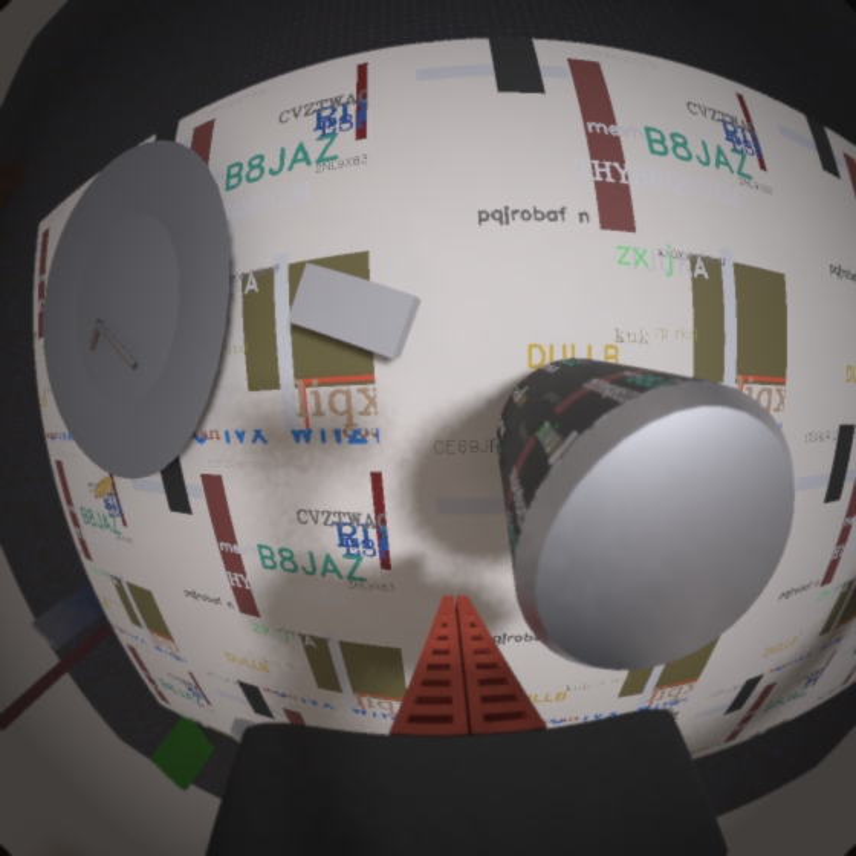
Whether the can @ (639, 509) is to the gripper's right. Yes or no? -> Yes.
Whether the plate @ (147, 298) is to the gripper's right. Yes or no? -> No.
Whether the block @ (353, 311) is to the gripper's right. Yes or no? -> No.
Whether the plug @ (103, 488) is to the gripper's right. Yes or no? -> No.
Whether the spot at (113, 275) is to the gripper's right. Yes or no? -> No.
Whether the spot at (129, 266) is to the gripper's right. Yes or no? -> No.
